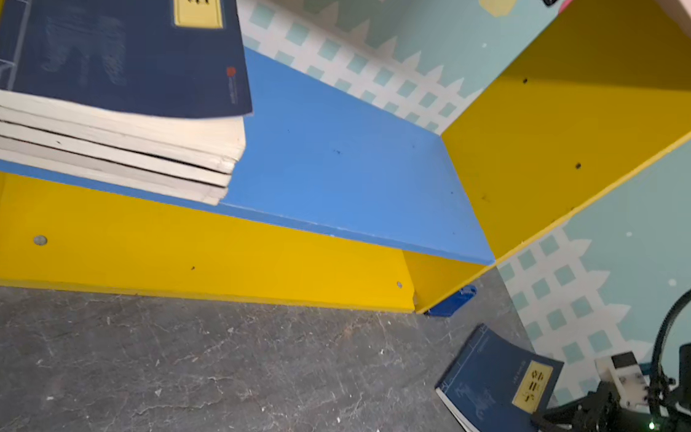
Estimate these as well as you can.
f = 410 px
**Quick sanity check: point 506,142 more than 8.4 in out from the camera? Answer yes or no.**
yes

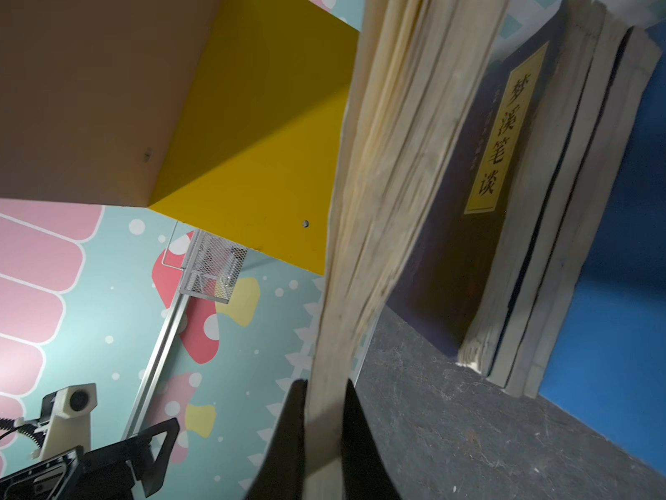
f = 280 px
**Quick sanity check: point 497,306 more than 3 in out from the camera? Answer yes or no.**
yes

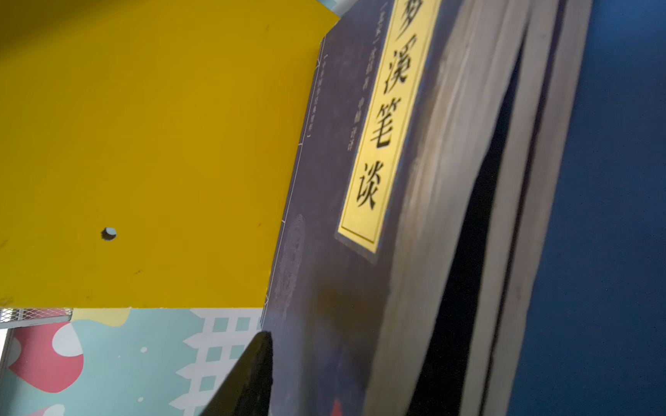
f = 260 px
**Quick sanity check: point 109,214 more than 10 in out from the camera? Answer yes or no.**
no

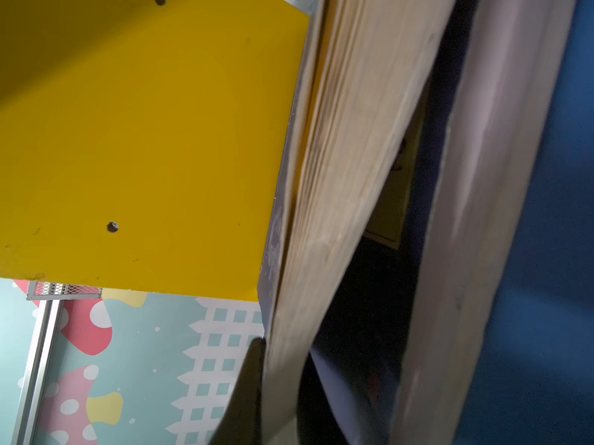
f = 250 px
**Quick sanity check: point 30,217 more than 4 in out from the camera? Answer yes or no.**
yes

